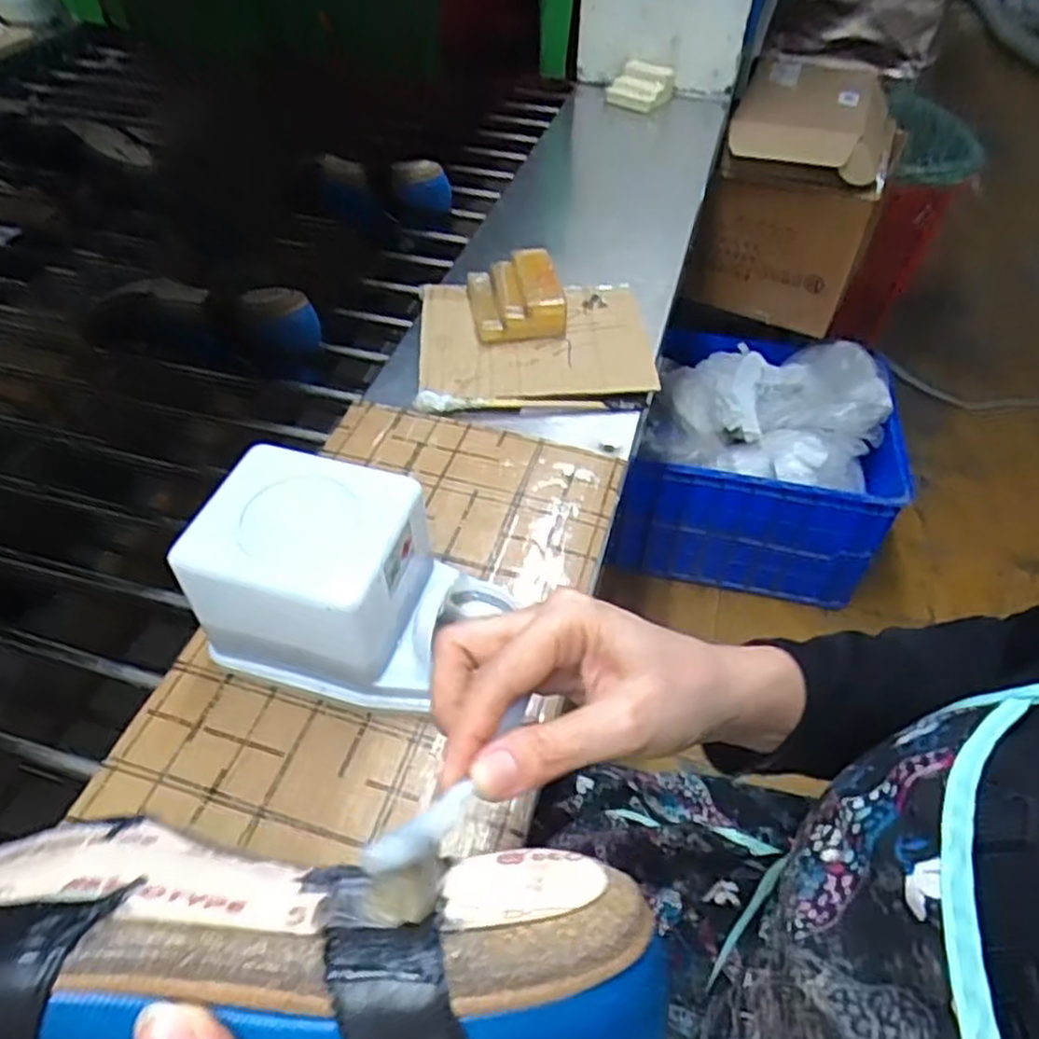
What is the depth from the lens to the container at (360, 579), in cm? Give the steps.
Opposite edges: (193, 519), (429, 710)
Physical span across the view ≈ 17.6 cm
Span in pixels = √((429 - 193)² + (710 - 519)²) = 304 px
Focal length ≈ 730 px
Distance from the camera = focal length × physical span / span in pixels = 730 × 17.6 / 304 = 42.3 cm
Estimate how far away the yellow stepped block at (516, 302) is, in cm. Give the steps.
Opposite edges: (467, 296), (565, 296)
Physical span across the view ≈ 9.2 cm
Span in pixels = 565 - 467 = 98 px
Distance from the camera = focal length × physical span / span in pixels = 730 × 9.2 / 98 = 68.5 cm
